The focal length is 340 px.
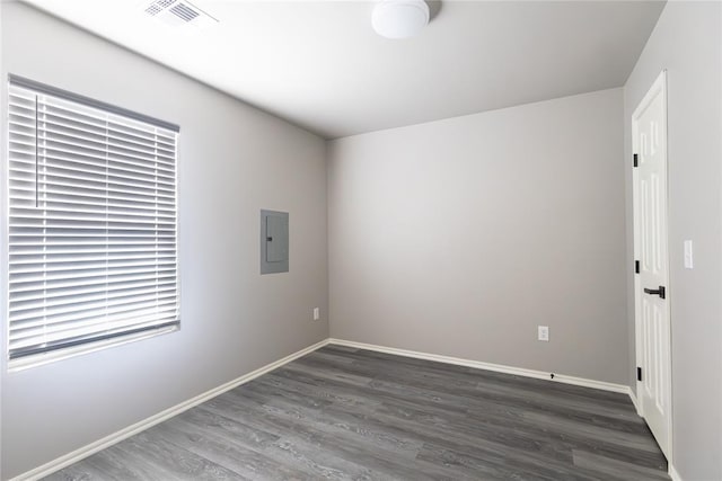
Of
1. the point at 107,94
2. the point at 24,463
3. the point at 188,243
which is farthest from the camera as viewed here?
the point at 188,243

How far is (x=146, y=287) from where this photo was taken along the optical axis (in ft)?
7.92

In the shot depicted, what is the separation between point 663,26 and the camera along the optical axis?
75.1 inches

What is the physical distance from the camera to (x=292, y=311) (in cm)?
375

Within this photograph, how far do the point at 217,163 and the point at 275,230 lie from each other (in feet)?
2.91

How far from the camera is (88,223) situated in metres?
2.10

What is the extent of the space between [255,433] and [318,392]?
71 cm

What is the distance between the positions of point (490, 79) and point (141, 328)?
321 centimetres

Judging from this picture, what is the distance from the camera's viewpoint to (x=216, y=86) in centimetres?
283

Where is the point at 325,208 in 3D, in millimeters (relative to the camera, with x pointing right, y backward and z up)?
(-448, -4301, 398)

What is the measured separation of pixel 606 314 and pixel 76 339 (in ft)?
12.7

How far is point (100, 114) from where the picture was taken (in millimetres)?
2186

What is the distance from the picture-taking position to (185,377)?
263cm

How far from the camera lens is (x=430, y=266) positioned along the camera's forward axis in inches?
145

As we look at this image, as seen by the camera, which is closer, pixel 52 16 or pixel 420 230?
pixel 52 16

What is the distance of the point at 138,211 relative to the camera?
93.6 inches

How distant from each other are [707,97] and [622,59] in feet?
4.22

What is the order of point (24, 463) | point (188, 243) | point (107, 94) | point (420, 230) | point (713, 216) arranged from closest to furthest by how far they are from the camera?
point (713, 216)
point (24, 463)
point (107, 94)
point (188, 243)
point (420, 230)

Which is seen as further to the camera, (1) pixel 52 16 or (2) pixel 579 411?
(2) pixel 579 411

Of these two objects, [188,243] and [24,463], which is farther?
[188,243]

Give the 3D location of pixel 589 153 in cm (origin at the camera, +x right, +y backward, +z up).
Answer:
(198, -296, 75)

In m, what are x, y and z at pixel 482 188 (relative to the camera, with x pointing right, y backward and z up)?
(1.21, -3.41, 0.52)

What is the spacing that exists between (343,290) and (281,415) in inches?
74.1
